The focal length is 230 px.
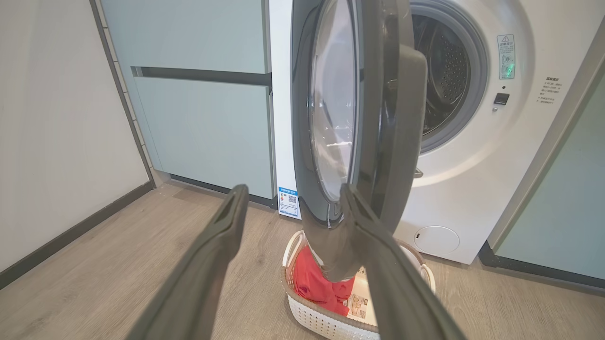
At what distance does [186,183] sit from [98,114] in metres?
0.422

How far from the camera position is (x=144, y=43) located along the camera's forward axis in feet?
2.212

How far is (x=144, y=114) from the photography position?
832 mm

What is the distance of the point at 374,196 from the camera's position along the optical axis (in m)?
0.157

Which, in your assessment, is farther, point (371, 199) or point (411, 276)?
point (371, 199)

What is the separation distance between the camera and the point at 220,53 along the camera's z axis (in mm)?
605

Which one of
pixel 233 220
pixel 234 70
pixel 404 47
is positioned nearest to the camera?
pixel 233 220

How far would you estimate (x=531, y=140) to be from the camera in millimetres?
448

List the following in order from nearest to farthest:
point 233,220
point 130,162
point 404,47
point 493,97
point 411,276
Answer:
point 411,276, point 233,220, point 404,47, point 493,97, point 130,162

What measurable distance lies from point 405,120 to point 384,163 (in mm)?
29

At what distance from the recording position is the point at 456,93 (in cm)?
47.1

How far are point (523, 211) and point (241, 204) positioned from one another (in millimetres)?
696

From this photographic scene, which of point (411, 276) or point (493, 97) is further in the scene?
point (493, 97)

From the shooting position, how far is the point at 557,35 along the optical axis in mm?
364

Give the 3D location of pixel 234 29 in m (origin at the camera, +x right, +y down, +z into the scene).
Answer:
(-0.164, -0.322, 0.561)

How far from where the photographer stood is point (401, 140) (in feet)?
0.485

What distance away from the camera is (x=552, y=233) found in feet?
1.715

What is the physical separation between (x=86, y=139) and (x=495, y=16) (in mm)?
1116

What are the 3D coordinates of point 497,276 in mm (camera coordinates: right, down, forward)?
(558, 326, 643)

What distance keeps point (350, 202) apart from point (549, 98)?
54.9 cm

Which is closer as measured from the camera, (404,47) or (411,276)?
(411,276)

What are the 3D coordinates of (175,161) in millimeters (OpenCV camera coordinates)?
(-492, -5, 899)

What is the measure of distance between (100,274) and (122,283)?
8.7cm
